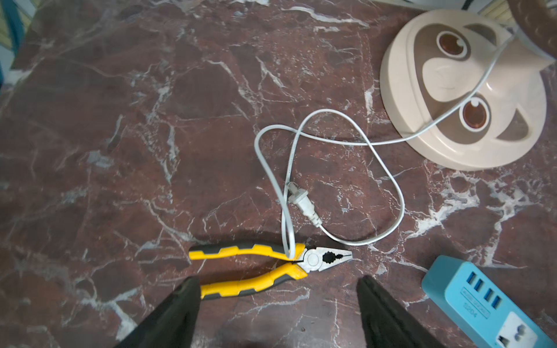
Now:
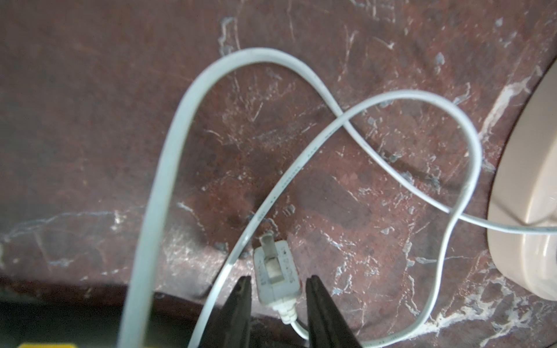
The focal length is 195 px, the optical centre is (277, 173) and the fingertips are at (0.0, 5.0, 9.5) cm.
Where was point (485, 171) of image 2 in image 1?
[386, 123]
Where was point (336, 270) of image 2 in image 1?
[337, 198]
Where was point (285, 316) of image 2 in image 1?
[314, 220]
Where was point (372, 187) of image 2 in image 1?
[331, 152]
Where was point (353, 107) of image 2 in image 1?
[299, 126]
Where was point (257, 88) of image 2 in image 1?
[269, 138]
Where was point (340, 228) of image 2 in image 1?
[326, 176]
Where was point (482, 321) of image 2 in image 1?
[475, 207]
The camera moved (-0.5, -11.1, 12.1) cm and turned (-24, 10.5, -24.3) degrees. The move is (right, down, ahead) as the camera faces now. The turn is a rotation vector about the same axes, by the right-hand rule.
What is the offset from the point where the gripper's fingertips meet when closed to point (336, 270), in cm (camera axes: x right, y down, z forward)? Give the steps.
Match in image 1: (337, 198)
Lens distortion: small
Corrected for the turn = (337, 198) rotated by (24, -10.5, 24.3) degrees = (303, 132)
Shift in y = 132 - 270 = -138 px
Pixels from centre = 132 - 173 = -41 px
Depth = (focal length · move down - pixels from centre · move ahead) / shift = (195 · (-11.1) - (-41) · 12.1) / (-138) = (-2164.5 - (-496.1)) / (-138) = -1668.4 / (-138) = 12.1 cm
Right of the camera ≈ 3.6 cm
Down from the camera ≈ 5.6 cm
From the fingertips = (right, down, depth) - fingertips = (3.6, 5.6, 12.1) - (0.0, 5.0, 9.5) = (3.6, 0.6, 2.6) cm
Would the fingertips close on that exact spot? no
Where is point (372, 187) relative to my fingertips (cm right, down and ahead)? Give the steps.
Match in image 1: (331, 152)
Lens distortion: small
Corrected for the turn = (331, 152) rotated by (24, -10.5, 24.3) degrees = (321, 85)
Shift in y = 85 - 187 = -102 px
Pixels from centre = 85 - 173 = -88 px
Depth = (focal length · move down - pixels from centre · move ahead) / shift = (195 · (-11.1) - (-88) · 12.1) / (-102) = (-2164.5 - (-1064.8)) / (-102) = -1099.7 / (-102) = 10.8 cm
Right of the camera = (x - centre x) · depth / focal length = (372 - 277) · 10.8 / 195 = 5.3 cm
Down from the camera = (y - centre y) · depth / focal length = (187 - 173) · 10.8 / 195 = 0.8 cm
From the fingertips = (right, down, depth) - fingertips = (5.3, 0.8, 10.8) - (0.0, 5.0, 9.5) = (5.3, -4.2, 1.3) cm
Would the fingertips close on that exact spot? no
